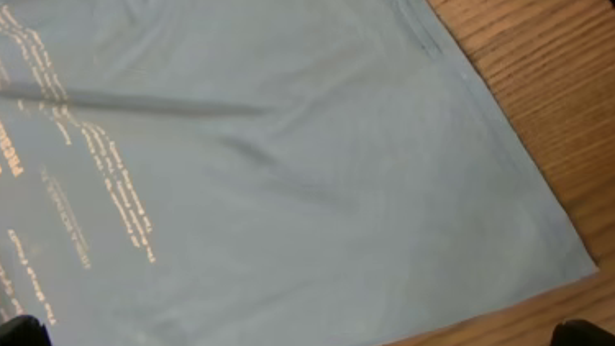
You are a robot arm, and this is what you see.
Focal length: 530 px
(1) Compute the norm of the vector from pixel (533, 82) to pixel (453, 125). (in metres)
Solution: Around 0.047 m.
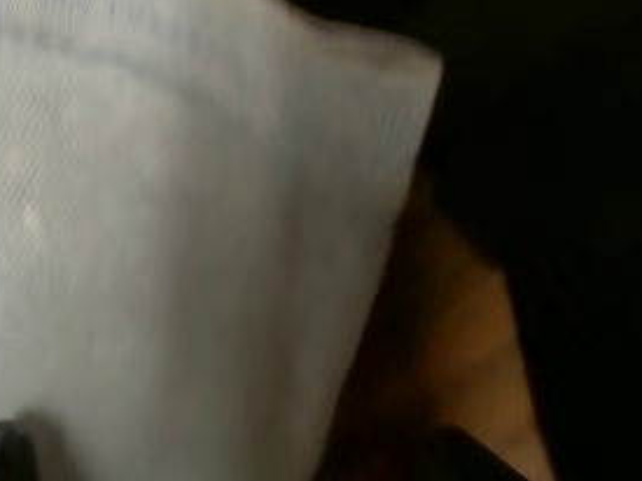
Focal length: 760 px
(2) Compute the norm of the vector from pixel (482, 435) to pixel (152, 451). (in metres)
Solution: Around 0.043 m.
